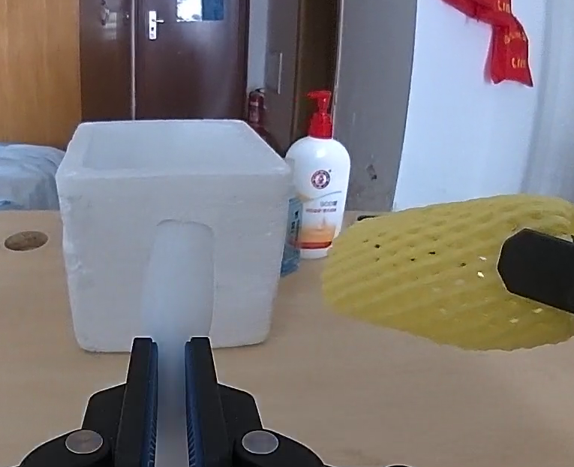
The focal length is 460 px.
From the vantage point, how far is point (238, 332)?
39.6 centimetres

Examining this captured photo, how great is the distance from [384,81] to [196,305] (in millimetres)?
2011

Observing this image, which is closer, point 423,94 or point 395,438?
point 395,438

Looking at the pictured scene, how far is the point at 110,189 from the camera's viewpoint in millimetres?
307

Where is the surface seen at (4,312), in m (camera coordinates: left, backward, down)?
(0.274, -0.389, 0.081)

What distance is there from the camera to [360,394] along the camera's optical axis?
1.210 ft

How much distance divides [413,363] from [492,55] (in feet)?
5.81

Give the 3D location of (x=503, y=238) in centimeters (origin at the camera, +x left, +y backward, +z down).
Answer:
(-7.2, -14.0, 0.2)

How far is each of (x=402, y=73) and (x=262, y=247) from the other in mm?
1675

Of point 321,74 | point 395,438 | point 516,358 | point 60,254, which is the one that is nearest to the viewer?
point 395,438

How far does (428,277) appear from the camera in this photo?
0.15 meters

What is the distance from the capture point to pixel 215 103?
4175mm

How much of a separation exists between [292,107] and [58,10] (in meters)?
2.13

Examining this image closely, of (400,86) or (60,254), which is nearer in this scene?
(60,254)

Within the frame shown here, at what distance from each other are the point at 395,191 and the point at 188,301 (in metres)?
1.87

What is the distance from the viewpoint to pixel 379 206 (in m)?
2.08

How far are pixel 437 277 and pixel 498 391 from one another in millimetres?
307

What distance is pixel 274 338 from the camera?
1.389 ft

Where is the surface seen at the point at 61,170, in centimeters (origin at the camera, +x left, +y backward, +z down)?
(16.3, -30.8, -4.8)

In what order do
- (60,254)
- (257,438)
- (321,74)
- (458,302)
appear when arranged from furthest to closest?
1. (321,74)
2. (60,254)
3. (458,302)
4. (257,438)

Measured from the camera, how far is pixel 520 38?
1.66 meters

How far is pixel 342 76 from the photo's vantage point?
2423 millimetres

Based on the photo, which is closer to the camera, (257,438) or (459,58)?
(257,438)
